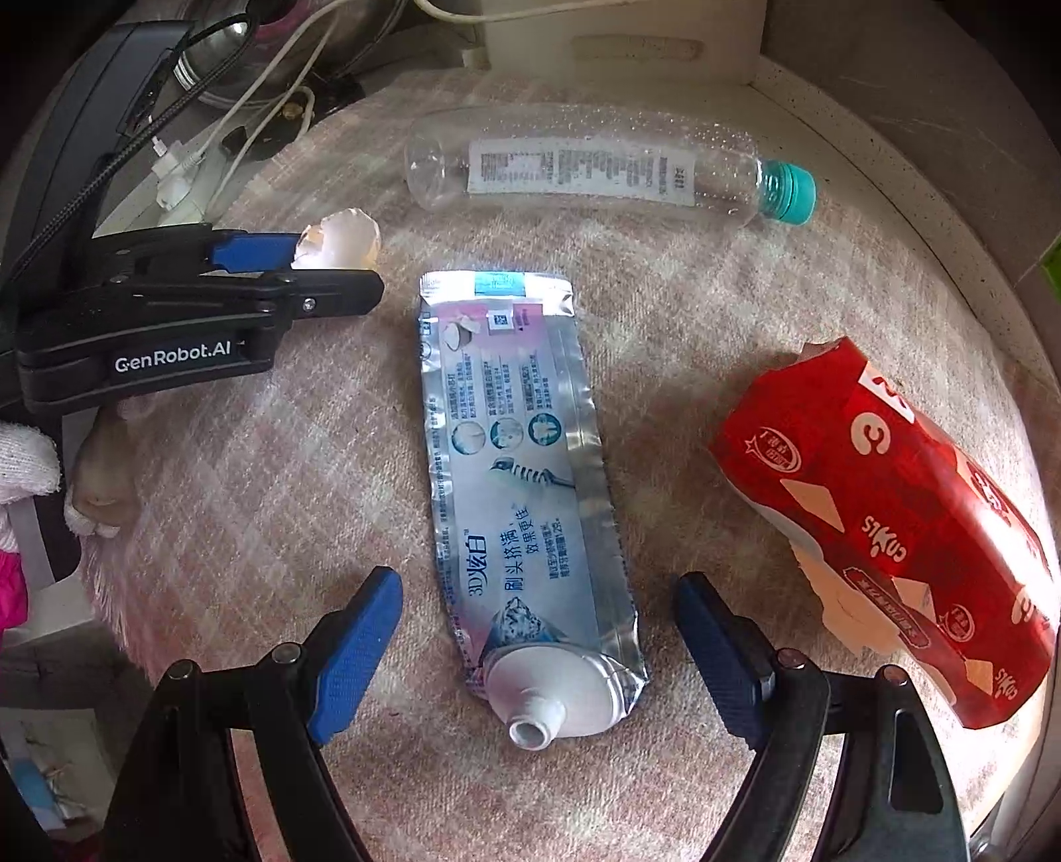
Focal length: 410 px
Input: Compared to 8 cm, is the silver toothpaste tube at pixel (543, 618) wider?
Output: No
